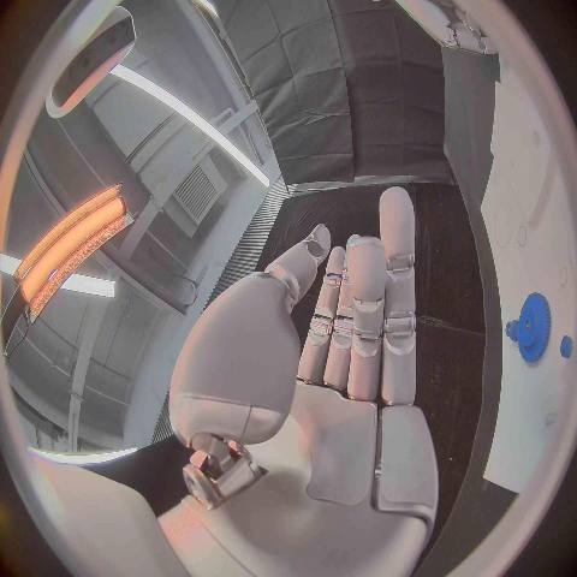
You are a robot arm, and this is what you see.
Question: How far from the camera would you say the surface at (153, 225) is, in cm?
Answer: ~147 centimetres

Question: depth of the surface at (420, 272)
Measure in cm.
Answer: ~70 centimetres

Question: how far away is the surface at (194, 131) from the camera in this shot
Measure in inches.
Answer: ~55 inches

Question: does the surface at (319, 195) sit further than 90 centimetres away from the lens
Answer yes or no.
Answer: yes

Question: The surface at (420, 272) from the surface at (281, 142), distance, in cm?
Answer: ~116 centimetres

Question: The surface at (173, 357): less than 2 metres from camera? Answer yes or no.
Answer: yes

